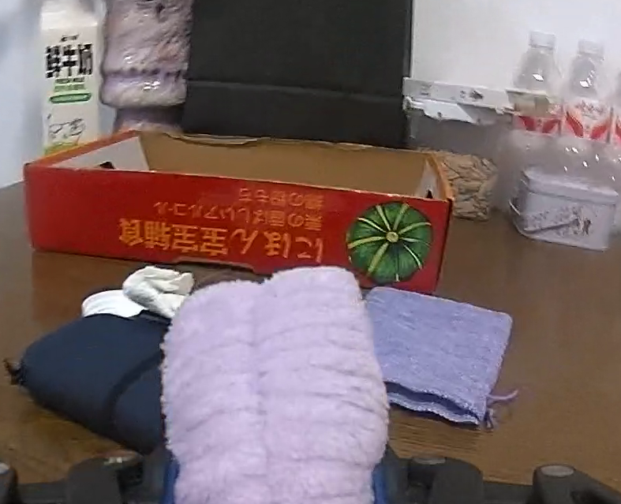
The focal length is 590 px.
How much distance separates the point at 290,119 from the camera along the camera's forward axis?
2.084 ft

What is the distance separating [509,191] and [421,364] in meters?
0.41

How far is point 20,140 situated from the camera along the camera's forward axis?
0.86 m

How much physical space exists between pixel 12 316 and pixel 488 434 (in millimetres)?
280

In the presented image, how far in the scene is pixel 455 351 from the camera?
1.041 feet

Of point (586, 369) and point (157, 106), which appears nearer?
point (586, 369)

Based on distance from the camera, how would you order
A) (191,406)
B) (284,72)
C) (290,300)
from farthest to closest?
(284,72), (290,300), (191,406)

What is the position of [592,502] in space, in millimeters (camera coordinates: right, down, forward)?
(45, 38, 78)

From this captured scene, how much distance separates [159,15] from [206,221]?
1.155 feet

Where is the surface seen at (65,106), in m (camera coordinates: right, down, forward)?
(-0.291, -0.180, 0.649)

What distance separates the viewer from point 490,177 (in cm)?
61.2

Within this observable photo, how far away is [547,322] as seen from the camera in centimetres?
37.9

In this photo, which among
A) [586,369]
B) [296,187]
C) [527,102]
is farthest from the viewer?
[527,102]

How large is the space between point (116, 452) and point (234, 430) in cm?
13.9

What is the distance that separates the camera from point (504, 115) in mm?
575

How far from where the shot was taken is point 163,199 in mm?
408

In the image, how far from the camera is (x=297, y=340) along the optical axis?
0.386 ft

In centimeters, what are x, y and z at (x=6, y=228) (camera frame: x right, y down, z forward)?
(-28.1, -2.6, 49.4)

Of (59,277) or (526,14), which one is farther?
(526,14)

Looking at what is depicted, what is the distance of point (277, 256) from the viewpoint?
41.1 centimetres

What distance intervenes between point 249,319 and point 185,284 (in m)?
0.18

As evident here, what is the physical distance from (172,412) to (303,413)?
2.8 centimetres

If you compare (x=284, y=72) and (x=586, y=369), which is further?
(x=284, y=72)
